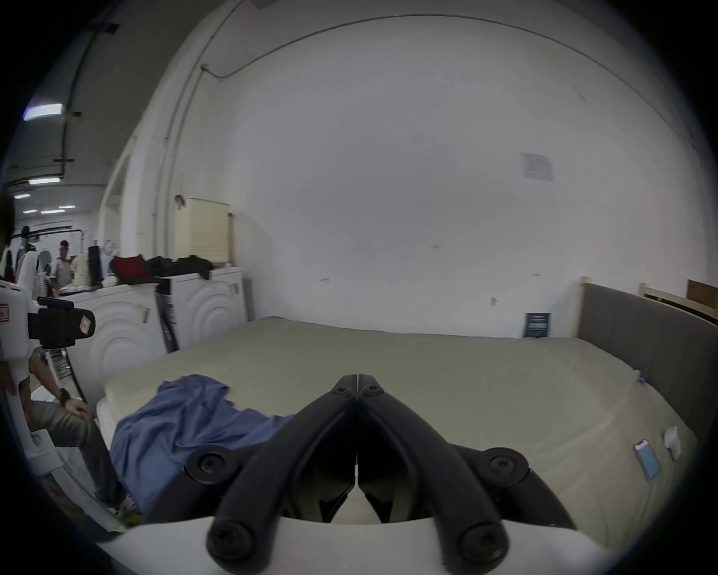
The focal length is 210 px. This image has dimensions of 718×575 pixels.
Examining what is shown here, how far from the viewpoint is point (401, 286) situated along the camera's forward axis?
1142mm

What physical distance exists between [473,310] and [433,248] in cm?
39.7

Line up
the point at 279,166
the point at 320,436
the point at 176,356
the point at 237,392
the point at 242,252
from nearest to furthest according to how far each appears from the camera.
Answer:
the point at 320,436, the point at 237,392, the point at 176,356, the point at 279,166, the point at 242,252

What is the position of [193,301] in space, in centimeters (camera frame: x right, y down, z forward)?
(-91.1, 7.6, 94.3)

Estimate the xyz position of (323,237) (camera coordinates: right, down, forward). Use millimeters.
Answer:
(-215, -300, 1241)

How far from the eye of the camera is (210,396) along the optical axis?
0.451 m

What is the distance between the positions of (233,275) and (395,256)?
103.2 centimetres

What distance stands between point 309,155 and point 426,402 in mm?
1454

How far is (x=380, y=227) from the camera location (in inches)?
44.61

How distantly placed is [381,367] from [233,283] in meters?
1.093

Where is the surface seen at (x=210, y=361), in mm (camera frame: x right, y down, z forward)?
(-599, 296, 691)

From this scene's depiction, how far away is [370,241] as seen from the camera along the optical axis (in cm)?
116.0

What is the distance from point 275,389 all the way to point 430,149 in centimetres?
132.6

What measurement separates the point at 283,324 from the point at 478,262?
1.147 meters

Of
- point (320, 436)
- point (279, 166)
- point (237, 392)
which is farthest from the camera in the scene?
point (279, 166)

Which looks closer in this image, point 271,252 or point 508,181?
point 508,181

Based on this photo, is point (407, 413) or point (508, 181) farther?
point (508, 181)

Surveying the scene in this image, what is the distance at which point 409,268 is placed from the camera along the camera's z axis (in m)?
1.117

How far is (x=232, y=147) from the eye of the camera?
138.2 centimetres

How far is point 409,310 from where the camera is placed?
3.760ft

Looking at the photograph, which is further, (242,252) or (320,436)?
(242,252)

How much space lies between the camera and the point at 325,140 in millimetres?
1142

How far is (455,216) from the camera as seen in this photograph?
1.004m
